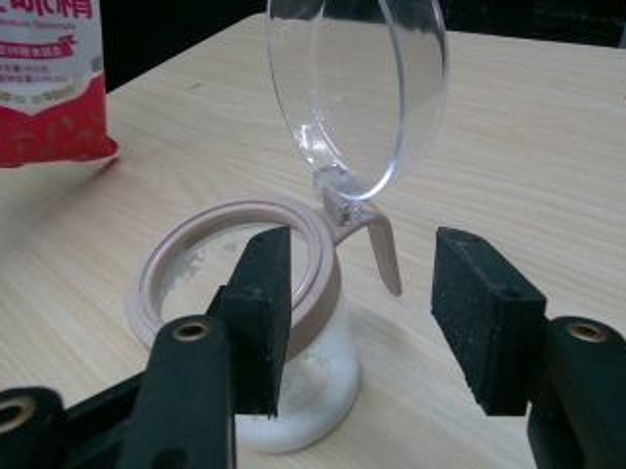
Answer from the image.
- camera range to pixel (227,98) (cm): 46.5
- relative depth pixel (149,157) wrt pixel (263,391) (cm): 33.0
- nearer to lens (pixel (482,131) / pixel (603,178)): pixel (603,178)
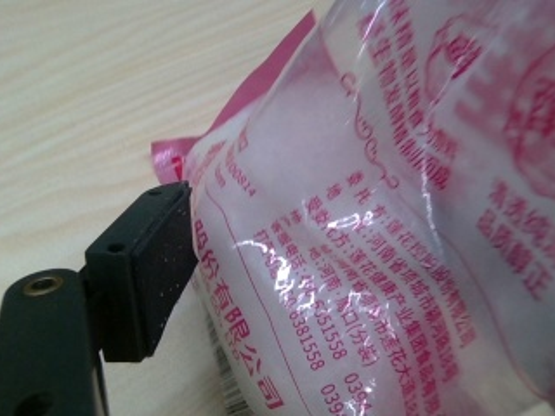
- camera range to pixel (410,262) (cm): 6.1
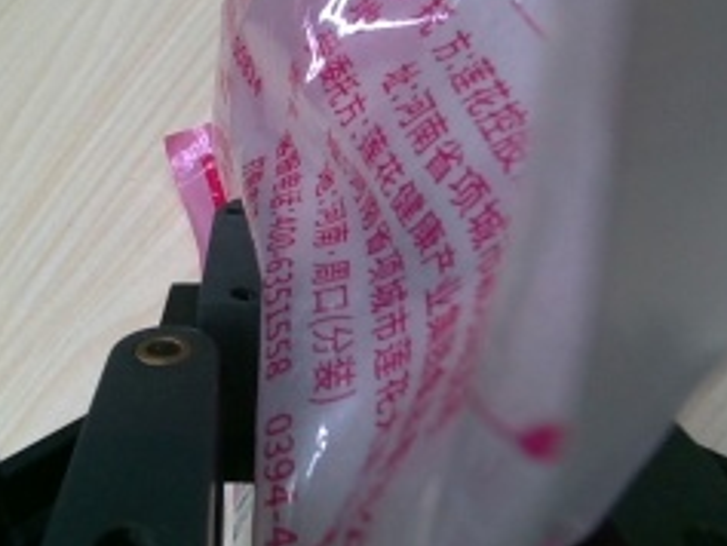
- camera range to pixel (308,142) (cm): 9.5
